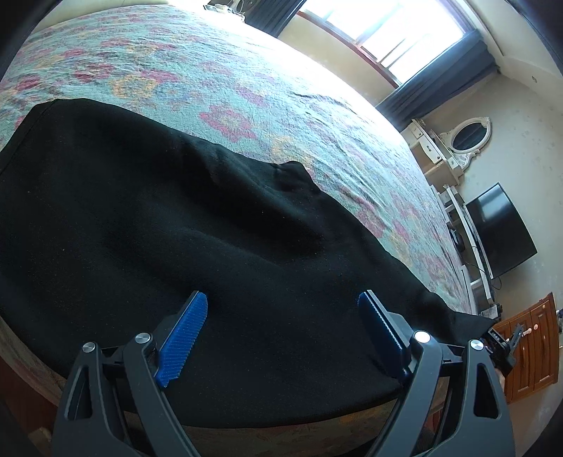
the spot at (x=253, y=68) depth from viewpoint:
39.5 centimetres
the spot at (x=201, y=245) range from camera:
13.6 centimetres
the spot at (x=198, y=127) depth value:
19.7 centimetres
shallower of the spot at (x=395, y=248) and the spot at (x=334, y=277):
The spot at (x=334, y=277)
measured distance the spot at (x=303, y=100) to the spot at (x=149, y=320):
52.0 centimetres
larger camera distance the spot at (x=149, y=320) or the spot at (x=303, y=100):
The spot at (x=303, y=100)
